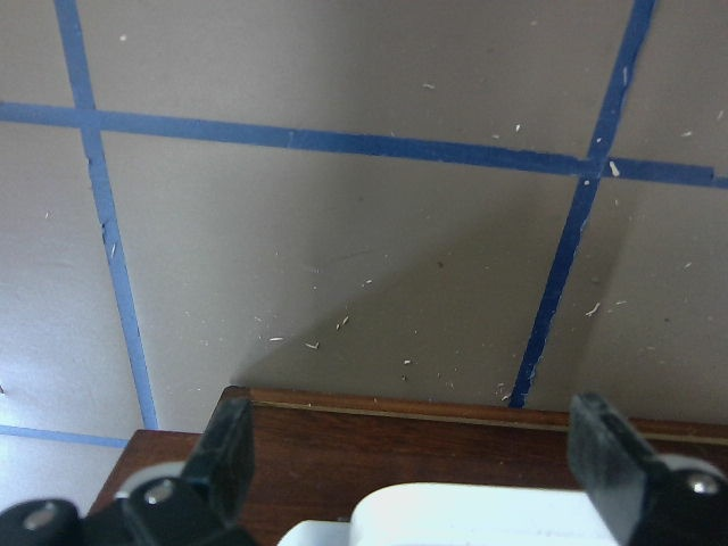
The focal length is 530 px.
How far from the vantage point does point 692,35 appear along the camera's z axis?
213 mm

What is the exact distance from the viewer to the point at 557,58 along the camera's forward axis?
221 mm

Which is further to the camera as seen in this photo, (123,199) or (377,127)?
(123,199)

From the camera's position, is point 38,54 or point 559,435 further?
point 559,435

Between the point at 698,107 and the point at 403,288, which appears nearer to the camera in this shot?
the point at 698,107

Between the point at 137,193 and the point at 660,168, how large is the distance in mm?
252

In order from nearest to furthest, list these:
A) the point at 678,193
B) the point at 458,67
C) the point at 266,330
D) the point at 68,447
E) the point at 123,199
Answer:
the point at 458,67, the point at 678,193, the point at 123,199, the point at 266,330, the point at 68,447

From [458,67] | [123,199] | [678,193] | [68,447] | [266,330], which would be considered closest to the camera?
[458,67]

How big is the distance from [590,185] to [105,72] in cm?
22.8

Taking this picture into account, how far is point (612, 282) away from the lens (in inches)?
10.86

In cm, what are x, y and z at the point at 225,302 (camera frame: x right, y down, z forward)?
(-8.3, 1.7, 30.1)

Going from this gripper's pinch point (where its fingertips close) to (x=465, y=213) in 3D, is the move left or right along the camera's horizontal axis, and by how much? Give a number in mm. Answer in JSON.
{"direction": "right", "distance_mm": 34}

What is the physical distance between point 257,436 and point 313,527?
4.36 inches

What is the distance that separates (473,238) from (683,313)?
0.400ft

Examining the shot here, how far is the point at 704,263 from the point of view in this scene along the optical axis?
10.47 inches

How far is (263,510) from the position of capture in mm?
261

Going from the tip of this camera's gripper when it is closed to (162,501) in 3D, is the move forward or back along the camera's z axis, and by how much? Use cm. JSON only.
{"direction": "back", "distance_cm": 6.4}

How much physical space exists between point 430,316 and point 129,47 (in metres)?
0.20

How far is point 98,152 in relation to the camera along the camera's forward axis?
25.9 centimetres

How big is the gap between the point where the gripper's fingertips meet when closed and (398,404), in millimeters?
172

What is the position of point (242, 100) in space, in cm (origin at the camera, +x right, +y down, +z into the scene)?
(-5.9, -7.7, 24.0)

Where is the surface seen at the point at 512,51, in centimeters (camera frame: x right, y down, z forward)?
(5.8, -9.1, 22.1)

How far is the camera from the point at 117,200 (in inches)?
10.70

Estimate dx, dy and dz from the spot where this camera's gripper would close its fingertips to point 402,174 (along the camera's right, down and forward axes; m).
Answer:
(0.002, -0.085, 0.094)

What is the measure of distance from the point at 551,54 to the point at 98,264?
253mm

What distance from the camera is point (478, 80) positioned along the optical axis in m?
0.23

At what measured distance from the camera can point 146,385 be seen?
0.34 m
